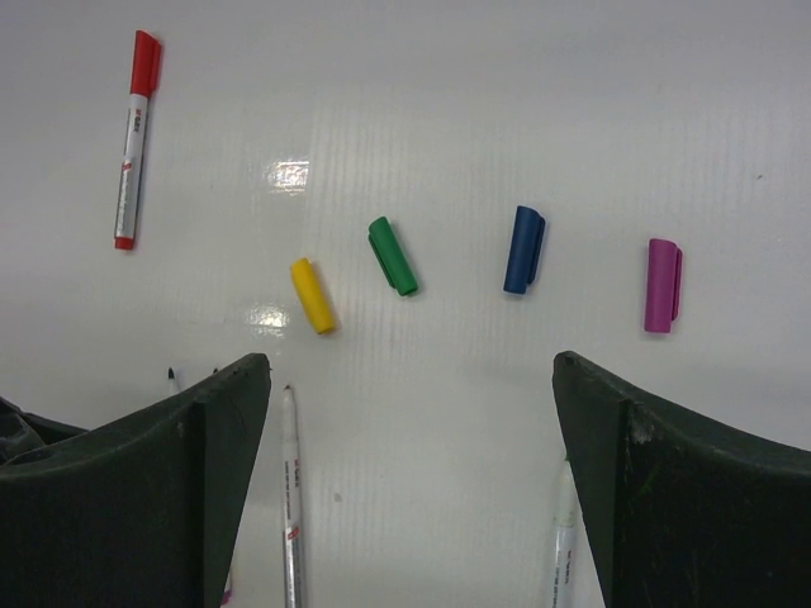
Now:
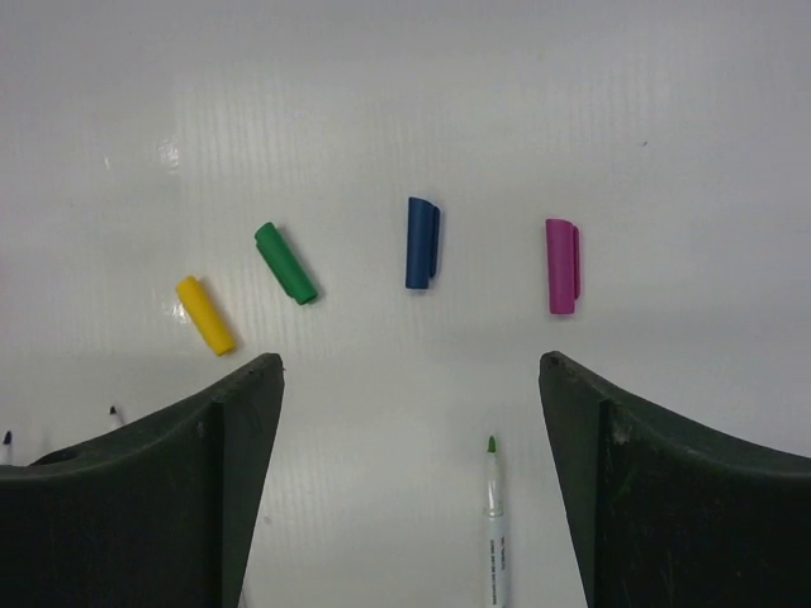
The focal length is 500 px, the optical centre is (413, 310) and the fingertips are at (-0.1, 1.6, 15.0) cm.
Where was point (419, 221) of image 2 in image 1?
[524, 228]
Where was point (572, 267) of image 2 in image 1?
[672, 288]
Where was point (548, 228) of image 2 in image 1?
[651, 248]
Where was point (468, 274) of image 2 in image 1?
[566, 284]
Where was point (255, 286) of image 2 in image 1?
[360, 275]
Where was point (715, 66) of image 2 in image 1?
out of view
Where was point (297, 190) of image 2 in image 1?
[412, 192]
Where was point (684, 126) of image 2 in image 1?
[805, 163]
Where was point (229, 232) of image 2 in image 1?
[345, 224]
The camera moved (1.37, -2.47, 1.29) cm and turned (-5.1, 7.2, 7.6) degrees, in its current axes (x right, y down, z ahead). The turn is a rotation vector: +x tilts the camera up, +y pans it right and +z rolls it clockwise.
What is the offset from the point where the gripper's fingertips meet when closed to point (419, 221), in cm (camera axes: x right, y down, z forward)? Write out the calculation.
In image 1: (524, 228)
Lens distortion: small
Without the rotation = (524, 228) rotated by (5.1, -7.2, -7.6) degrees = (447, 174)
Disparity in y = 174 - 221 = -47 px
Pixels from centre = 174 - 310 = -136 px
Depth = (focal length * move down - pixels from centre * move ahead) / disparity = (500 * (-2.47) - (-136) * 1.29) / (-47) = (-1235 - (-175.44)) / (-47) = -1059.56 / (-47) = 22.5 cm
Right of the camera = (x - centre x) * depth / focal length = (419 - 413) * 22.5 / 500 = 0.3 cm
Down from the camera = (y - centre y) * depth / focal length = (221 - 310) * 22.5 / 500 = -4.0 cm
Offset = (right, down, depth) - fingertips = (0.3, -4.0, 22.5) - (-0.1, 1.6, 15.0) = (0.4, -5.6, 7.5) cm
Would the fingertips close on that exact spot? no
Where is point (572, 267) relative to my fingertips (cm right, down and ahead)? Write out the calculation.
In image 1: (672, 288)
Lens distortion: small
Without the rotation = (672, 288) rotated by (5.1, -7.2, -7.6) degrees = (591, 217)
Disparity in y = 217 - 267 = -50 px
Pixels from centre = 217 - 310 = -93 px
Depth = (focal length * move down - pixels from centre * move ahead) / disparity = (500 * (-2.47) - (-93) * 1.29) / (-50) = (-1235 - (-119.97)) / (-50) = -1115.03 / (-50) = 22.3 cm
Right of the camera = (x - centre x) * depth / focal length = (572 - 413) * 22.3 / 500 = 7.1 cm
Down from the camera = (y - centre y) * depth / focal length = (267 - 310) * 22.3 / 500 = -1.9 cm
Offset = (right, down, depth) - fingertips = (7.1, -1.9, 22.3) - (-0.1, 1.6, 15.0) = (7.2, -3.5, 7.3) cm
Would the fingertips close on that exact spot? no
